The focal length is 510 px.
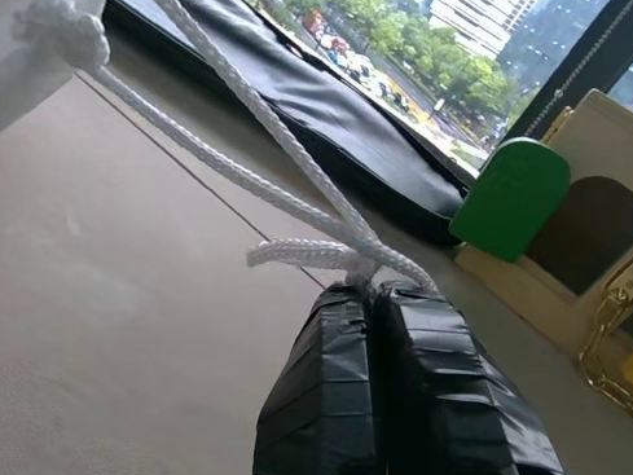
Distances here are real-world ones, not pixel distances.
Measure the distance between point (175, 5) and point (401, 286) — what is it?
7.3 centimetres

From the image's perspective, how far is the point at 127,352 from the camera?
0.158 meters

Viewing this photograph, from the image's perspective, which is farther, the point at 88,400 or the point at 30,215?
the point at 30,215

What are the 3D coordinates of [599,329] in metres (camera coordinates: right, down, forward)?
(0.162, 0.053, 0.288)

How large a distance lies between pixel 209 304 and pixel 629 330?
0.234 metres

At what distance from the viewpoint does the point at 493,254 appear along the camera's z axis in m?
0.295

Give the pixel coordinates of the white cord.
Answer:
(246, 174)

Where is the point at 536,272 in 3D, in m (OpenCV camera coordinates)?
(0.131, 0.021, 0.302)

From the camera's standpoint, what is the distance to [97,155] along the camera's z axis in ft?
0.762

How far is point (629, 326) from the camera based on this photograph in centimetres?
28.0

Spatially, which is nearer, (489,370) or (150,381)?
(489,370)

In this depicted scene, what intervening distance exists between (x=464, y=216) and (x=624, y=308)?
101 mm

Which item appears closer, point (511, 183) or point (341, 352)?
point (341, 352)

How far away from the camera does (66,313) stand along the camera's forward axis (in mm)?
160

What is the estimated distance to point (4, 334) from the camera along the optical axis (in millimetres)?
143

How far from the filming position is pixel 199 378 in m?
0.161

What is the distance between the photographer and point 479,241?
0.295 metres

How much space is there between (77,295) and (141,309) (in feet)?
0.070
